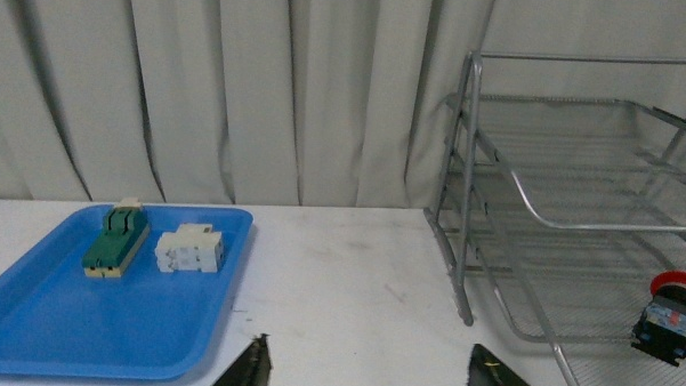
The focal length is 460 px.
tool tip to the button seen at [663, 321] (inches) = 13.3
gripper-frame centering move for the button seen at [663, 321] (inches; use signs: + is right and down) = (9.6, 5.7)
